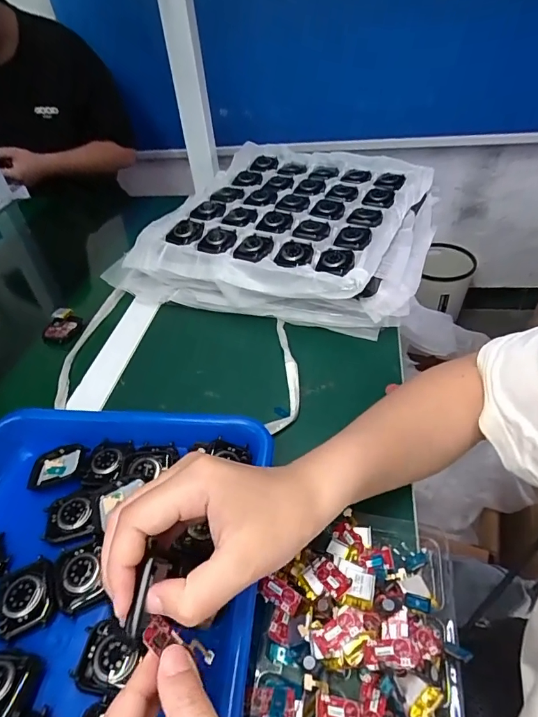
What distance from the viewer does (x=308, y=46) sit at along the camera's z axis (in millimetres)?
869

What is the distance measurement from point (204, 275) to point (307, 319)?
127mm

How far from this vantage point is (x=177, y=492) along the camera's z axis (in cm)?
21.2

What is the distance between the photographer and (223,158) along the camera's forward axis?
1.13 meters

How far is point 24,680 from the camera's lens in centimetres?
24.6

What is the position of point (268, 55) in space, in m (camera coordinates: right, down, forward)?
(-0.002, -0.635, 0.905)

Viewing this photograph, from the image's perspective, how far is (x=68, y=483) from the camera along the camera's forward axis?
33.8cm

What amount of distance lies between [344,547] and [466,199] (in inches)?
41.44

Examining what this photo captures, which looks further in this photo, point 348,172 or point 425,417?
point 348,172

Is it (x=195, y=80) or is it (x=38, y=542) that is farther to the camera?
(x=195, y=80)

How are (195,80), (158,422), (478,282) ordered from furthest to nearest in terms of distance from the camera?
(478,282)
(195,80)
(158,422)

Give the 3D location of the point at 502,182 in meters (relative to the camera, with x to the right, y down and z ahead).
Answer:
(0.566, -0.427, 1.045)

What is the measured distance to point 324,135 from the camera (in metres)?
1.32

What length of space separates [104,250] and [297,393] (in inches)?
40.41

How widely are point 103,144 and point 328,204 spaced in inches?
29.82

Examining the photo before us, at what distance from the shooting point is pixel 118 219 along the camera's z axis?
4.180 ft

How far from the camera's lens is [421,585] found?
0.907 ft

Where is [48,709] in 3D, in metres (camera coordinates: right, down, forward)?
(-0.123, 0.196, 0.240)

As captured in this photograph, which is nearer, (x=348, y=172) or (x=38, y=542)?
(x=38, y=542)

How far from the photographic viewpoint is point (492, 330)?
1.37m

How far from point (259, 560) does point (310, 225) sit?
0.38 metres

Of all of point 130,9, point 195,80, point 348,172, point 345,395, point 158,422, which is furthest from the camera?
point 130,9

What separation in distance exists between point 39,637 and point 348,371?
32.4cm
